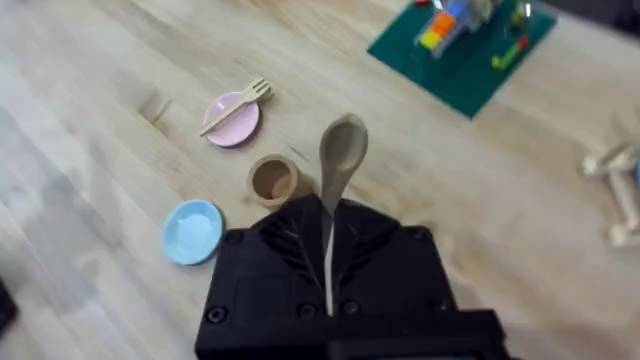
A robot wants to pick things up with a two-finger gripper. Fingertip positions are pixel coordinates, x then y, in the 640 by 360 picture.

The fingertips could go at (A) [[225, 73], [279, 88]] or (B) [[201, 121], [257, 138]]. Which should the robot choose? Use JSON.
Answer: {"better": "B", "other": "slips"}

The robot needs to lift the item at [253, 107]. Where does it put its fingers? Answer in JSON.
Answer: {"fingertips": [[202, 122], [262, 128]]}

